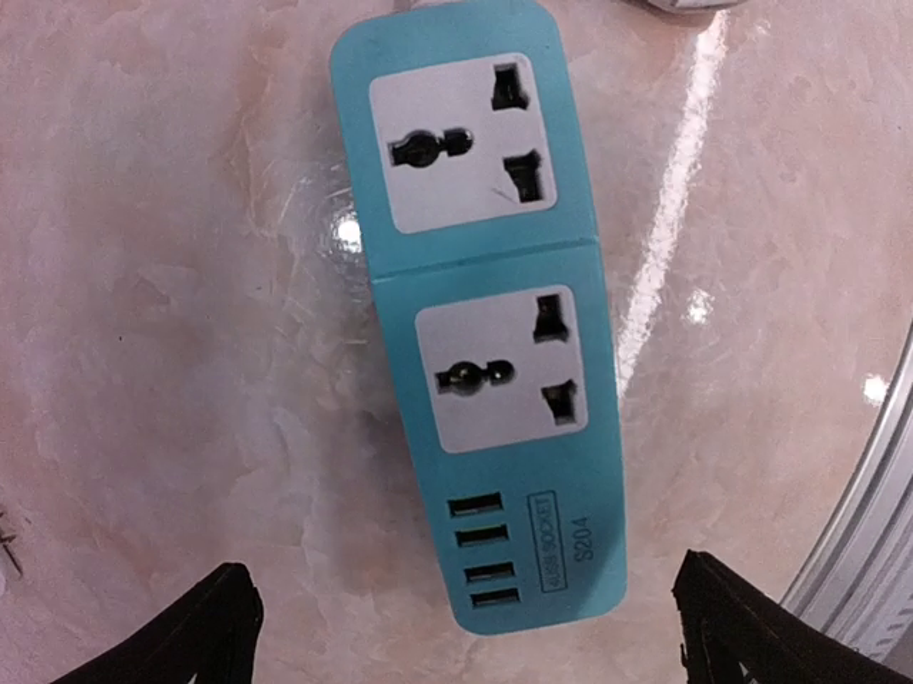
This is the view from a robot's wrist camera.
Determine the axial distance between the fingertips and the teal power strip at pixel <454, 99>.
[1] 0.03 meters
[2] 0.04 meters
[2] 0.04 meters
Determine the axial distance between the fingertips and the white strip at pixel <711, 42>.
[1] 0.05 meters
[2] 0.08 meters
[2] 0.08 meters
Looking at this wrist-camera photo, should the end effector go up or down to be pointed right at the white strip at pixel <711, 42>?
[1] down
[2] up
[2] up
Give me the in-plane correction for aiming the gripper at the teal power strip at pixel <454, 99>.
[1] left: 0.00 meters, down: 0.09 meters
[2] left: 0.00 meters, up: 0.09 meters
[2] left: 0.00 meters, up: 0.09 meters
